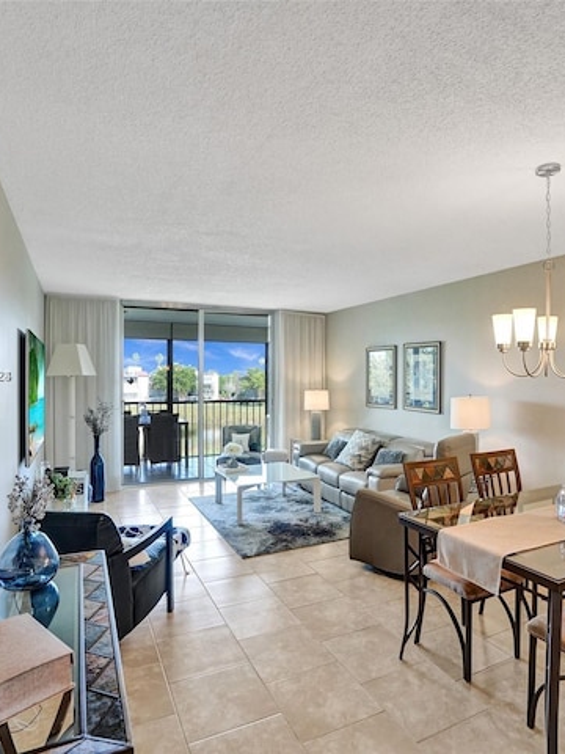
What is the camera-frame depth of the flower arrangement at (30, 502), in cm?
163.7
